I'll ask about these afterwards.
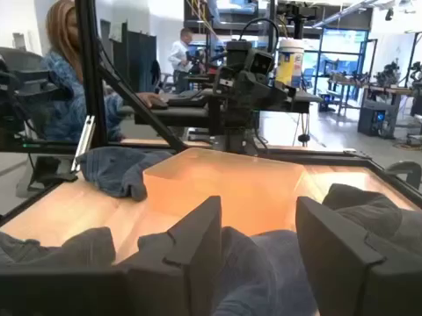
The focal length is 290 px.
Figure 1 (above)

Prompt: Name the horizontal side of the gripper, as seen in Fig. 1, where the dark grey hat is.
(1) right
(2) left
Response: 1

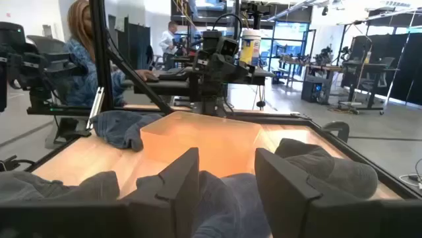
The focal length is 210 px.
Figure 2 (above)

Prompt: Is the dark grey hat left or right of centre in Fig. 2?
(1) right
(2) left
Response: 1

